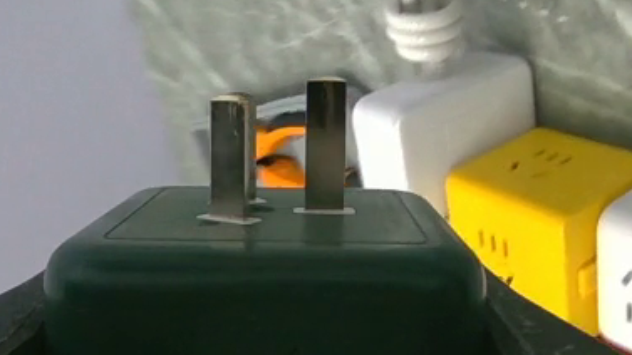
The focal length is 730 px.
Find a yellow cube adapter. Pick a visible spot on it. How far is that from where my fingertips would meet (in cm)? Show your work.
Where the fingertips would meet: pixel (285, 245), depth ≈ 14.9 cm
Yellow cube adapter: pixel (532, 193), depth ≈ 26.6 cm
Forward = object depth - fingertip depth = 26.6 - 14.9 = 11.7 cm
Right of the fingertips ≈ 8.6 cm
Down from the fingertips ≈ -0.5 cm
Total distance = sqrt(forward^2 + right^2 + down^2) = sqrt(11.7^2 + 8.6^2 + (-0.5)^2) = 14.5 cm
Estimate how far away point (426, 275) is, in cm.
8.7
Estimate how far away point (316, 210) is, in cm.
10.9
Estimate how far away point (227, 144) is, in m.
0.11
